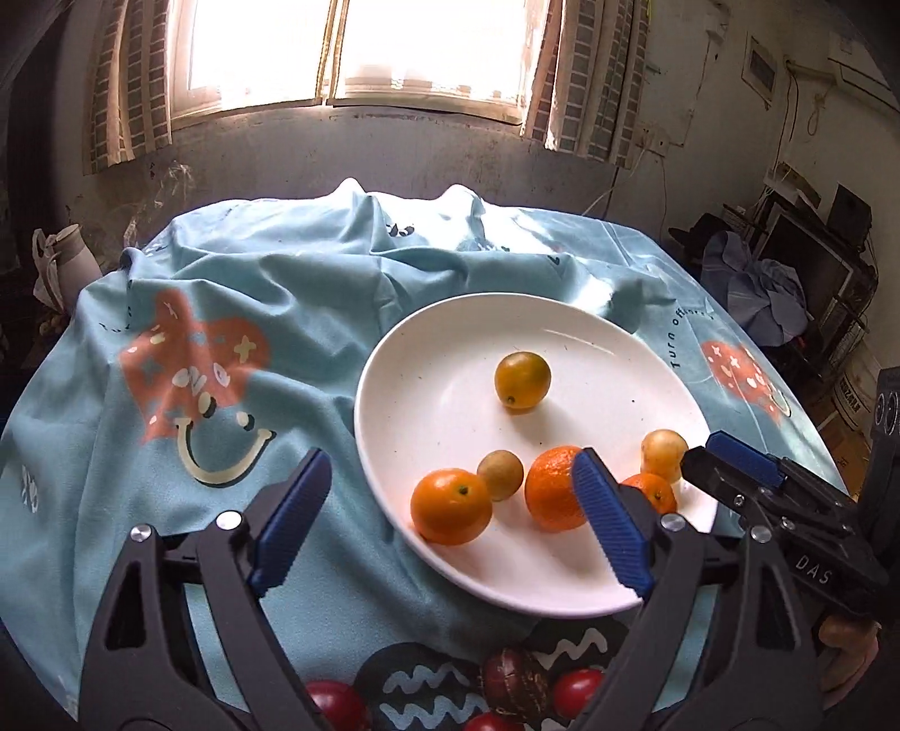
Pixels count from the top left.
Operator: If the pale blue cartoon-print cloth seen at x=270, y=303 were pushed to the smooth orange seen at x=451, y=506, would it move closer to the viewer or farther from the viewer?
Robot: closer
Operator: i need to know: does the smooth orange seen at x=451, y=506 go farther from the camera or closer to the camera when it's moved to the yellow-green citrus?
Robot: farther
Operator: The yellow-green citrus stays where it is. Does the pale blue cartoon-print cloth seen at x=270, y=303 need to be moved left or right to reach it?
Robot: right
Operator: For reaching the smooth orange seen at x=451, y=506, does the yellow-green citrus go up or down in the picture?
Robot: down
Operator: The pale blue cartoon-print cloth seen at x=270, y=303 stays where it is. Does the small tan fruit seen at x=500, y=474 need to be moved left or right to reach it?
Robot: left
Operator: To get the pale blue cartoon-print cloth seen at x=270, y=303 to the smooth orange seen at x=451, y=506, which way does it have to go in the frame: down or up?
Robot: down
Operator: Based on the image, is the yellow-green citrus less than 10 centimetres across?
Robot: Yes
